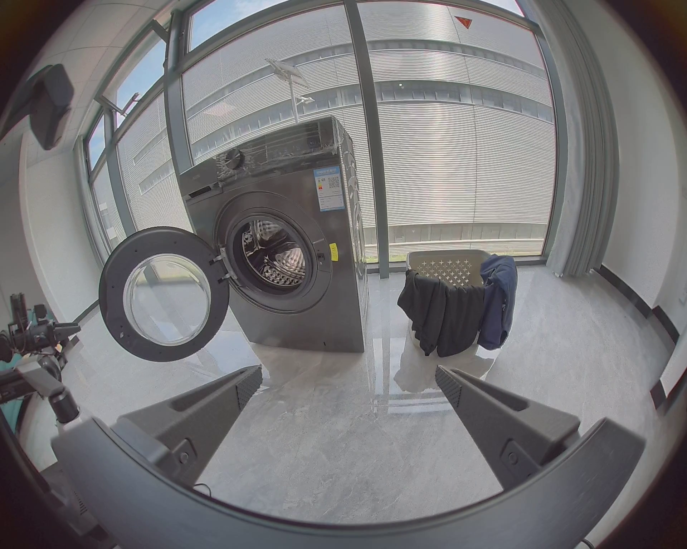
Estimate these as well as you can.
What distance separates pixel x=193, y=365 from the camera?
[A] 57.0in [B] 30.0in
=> B
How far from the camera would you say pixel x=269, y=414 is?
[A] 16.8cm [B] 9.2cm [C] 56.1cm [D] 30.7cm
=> C
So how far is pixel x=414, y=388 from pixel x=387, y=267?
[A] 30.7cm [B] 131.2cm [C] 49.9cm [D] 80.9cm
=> D
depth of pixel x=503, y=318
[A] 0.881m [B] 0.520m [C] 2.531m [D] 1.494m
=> B
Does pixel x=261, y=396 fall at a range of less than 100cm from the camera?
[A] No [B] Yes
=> B
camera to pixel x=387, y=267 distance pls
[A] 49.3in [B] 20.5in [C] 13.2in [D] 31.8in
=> A
